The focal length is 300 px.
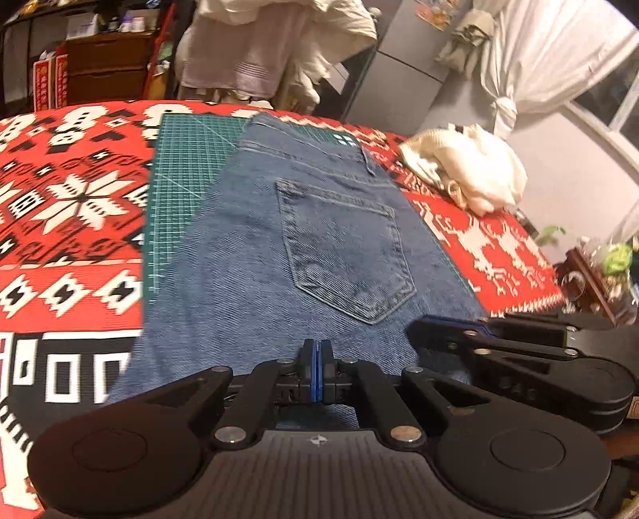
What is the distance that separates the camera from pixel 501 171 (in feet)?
1.295

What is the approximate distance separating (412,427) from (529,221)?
4.932ft

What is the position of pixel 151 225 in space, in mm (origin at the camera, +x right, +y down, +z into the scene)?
(-126, -40, 197)

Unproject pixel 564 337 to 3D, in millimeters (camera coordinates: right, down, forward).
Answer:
(142, 34, 126)

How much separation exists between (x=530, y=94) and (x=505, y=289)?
1.282m

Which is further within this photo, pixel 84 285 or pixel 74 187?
pixel 74 187

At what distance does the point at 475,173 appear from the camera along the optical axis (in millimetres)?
385

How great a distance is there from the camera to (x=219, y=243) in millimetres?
185

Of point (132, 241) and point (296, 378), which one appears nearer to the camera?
point (296, 378)

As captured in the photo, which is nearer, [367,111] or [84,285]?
[84,285]

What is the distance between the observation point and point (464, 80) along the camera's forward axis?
1305 millimetres

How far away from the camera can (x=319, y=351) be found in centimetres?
13.0

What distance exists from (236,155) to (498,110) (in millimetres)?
1424

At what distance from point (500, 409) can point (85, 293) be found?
0.215 metres

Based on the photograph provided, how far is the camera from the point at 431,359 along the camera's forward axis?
191 mm

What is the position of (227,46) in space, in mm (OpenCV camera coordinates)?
(-251, -636, 600)

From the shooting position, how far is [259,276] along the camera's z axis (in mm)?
183

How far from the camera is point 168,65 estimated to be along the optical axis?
1.023m

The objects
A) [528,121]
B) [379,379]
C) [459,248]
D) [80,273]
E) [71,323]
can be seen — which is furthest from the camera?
[528,121]

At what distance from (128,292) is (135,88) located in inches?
60.90

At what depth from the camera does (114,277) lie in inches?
6.40

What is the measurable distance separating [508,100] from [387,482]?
1.591m

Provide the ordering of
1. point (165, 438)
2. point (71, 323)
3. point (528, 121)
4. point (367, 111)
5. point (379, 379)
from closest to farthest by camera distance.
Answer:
point (165, 438)
point (379, 379)
point (71, 323)
point (528, 121)
point (367, 111)
